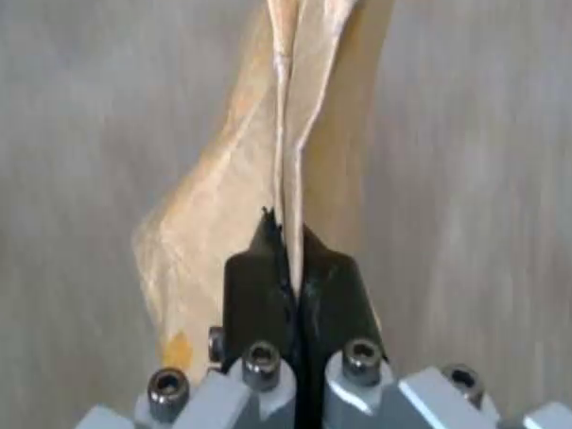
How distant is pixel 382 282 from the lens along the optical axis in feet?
0.877

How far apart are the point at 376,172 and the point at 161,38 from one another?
21.5 cm

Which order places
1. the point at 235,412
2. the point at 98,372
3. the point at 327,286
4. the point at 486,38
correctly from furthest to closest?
the point at 486,38 > the point at 98,372 > the point at 327,286 > the point at 235,412

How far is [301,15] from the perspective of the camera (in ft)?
0.445

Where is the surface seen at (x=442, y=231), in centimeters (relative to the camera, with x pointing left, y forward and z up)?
(-9.0, 27.6, -0.8)

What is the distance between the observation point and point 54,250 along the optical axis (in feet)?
1.030

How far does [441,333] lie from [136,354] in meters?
0.173

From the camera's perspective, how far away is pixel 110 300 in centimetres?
28.9

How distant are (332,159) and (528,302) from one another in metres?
0.157

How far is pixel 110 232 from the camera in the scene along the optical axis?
1.028 ft

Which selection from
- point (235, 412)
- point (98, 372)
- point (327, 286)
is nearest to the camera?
point (235, 412)

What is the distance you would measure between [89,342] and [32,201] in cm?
11.6

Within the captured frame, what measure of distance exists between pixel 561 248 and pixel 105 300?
267mm

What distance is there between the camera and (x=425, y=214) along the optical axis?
0.283 metres

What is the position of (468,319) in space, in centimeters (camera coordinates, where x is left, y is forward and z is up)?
(-9.5, 25.1, -4.2)

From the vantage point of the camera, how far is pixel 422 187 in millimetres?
291

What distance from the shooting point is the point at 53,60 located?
0.411 m

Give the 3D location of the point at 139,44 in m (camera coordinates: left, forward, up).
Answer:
(0.129, 0.400, 0.112)

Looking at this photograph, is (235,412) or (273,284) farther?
(273,284)

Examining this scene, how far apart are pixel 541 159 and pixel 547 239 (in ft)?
0.138

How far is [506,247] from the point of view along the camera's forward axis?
0.266m

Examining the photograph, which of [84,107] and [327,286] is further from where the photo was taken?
[84,107]

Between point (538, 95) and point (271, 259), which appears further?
point (538, 95)
